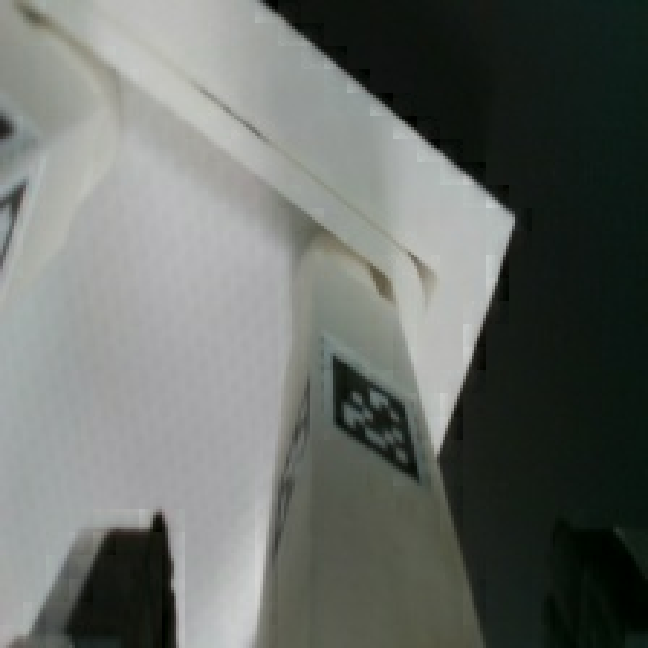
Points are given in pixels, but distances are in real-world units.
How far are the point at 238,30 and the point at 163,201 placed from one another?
0.055 metres

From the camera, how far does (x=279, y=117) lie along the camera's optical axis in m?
0.146

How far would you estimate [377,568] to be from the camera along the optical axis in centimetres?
7.3

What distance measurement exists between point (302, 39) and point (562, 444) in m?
0.159

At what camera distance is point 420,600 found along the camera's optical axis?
2.87 inches

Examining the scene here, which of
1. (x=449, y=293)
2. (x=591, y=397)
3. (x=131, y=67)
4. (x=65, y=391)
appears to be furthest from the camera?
(x=591, y=397)

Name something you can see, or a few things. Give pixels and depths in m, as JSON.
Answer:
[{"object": "leg", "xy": [363, 435], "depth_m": 0.097}]

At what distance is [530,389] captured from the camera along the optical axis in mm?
206

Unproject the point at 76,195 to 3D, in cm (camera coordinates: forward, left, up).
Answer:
(14.3, 7.9, 2.2)

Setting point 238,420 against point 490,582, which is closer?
point 238,420

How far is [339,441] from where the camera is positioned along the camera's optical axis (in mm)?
92

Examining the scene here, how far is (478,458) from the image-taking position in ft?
0.690

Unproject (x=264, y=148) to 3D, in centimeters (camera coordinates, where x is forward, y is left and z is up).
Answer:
(14.8, 2.1, 3.1)

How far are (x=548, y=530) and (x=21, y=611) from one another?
0.802 feet

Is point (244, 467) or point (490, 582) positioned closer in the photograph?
point (244, 467)

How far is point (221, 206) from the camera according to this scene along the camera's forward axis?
0.580 ft

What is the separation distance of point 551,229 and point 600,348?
0.138 feet

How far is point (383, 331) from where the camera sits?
140mm
